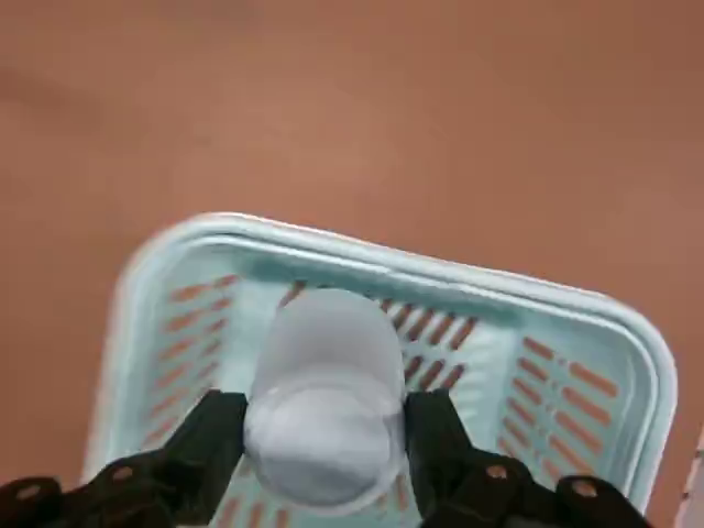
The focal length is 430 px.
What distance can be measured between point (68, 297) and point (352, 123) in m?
0.27

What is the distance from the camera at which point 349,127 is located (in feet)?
1.12

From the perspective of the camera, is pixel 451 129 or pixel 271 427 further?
pixel 451 129

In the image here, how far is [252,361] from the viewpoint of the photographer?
356mm

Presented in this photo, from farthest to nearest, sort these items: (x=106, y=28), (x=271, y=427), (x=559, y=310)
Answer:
(x=106, y=28), (x=559, y=310), (x=271, y=427)

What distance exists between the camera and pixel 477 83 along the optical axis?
0.34m

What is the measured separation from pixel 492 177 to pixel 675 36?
0.18m

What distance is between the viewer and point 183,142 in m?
0.34

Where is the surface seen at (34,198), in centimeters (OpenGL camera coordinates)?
(-25.8, 5.6, -34.0)

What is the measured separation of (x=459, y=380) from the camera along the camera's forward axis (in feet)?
1.19

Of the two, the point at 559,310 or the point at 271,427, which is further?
the point at 559,310

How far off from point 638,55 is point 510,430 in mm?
321

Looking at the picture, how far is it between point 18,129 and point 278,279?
0.24m

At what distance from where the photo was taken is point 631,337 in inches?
8.04

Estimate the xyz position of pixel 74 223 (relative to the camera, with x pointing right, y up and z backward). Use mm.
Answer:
(-228, 36, -342)

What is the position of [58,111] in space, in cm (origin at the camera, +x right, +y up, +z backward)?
(-23.5, 12.4, -33.4)

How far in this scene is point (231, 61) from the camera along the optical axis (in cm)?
33.4

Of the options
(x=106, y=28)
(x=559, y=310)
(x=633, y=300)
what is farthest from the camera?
(x=633, y=300)

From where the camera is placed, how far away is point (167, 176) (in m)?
0.34

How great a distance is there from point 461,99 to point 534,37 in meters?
0.08

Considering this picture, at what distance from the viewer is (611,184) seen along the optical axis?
351 millimetres

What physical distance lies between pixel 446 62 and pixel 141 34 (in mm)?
241
